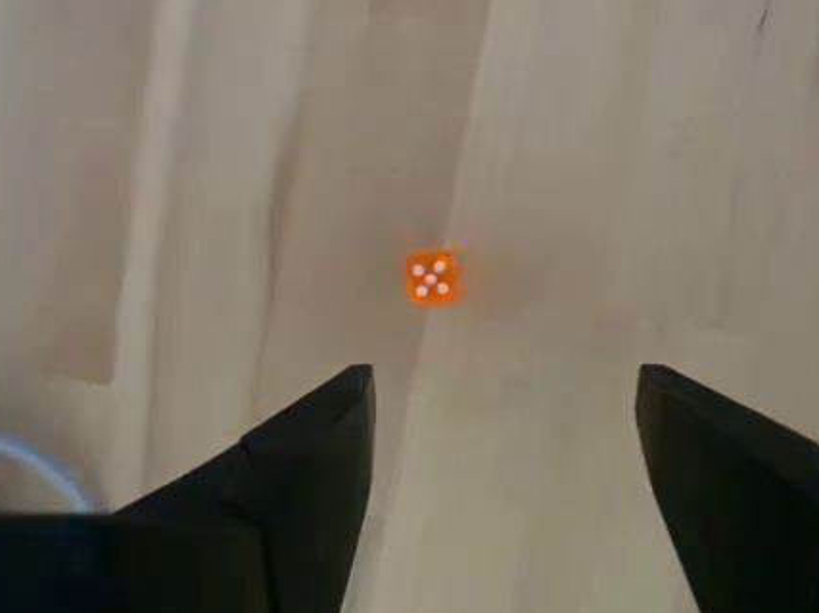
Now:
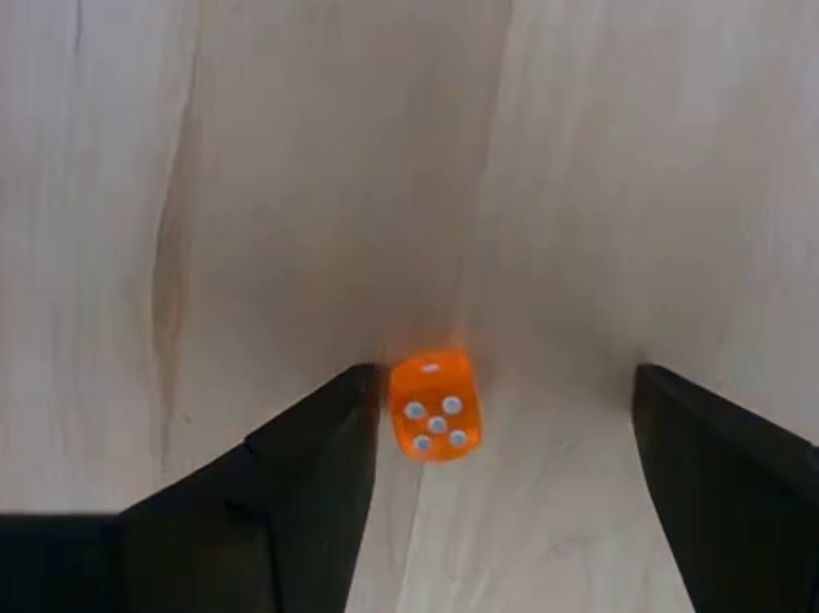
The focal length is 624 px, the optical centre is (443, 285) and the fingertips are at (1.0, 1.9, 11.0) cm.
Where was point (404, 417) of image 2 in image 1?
[411, 275]
